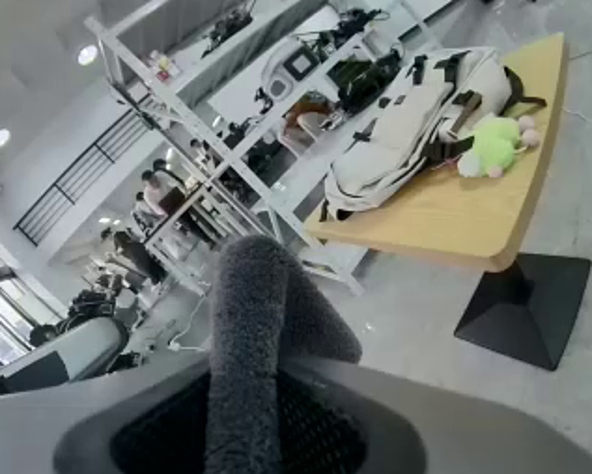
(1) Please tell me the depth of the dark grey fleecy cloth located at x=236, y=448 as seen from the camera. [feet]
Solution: 0.2
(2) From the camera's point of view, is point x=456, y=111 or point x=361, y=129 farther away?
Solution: point x=361, y=129
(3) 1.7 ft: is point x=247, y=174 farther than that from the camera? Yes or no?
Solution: yes
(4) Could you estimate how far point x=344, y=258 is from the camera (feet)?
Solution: 5.3
